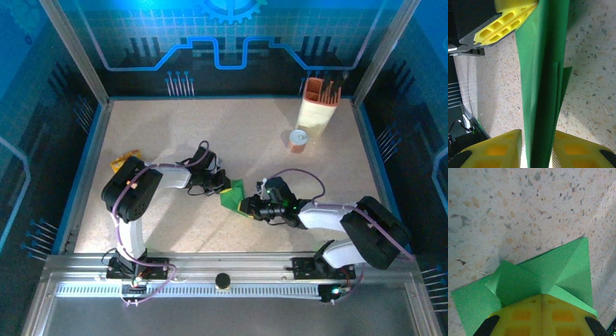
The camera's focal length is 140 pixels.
Prompt: Depth estimate for the paper at (560, 269), please. (in cm)
Response: 9.6

Prompt: Find the depth of the spot at (544, 269). (in cm)
Response: 8.5

Prompt: What's the depth of the spot at (579, 266) in this frame in cm?
Response: 11.3

Prompt: What distance is the spot at (576, 188) from the camera at in cm?
Response: 8.1

Prompt: depth from camera for the spot at (462, 308)
(in cm)
Response: 5.8

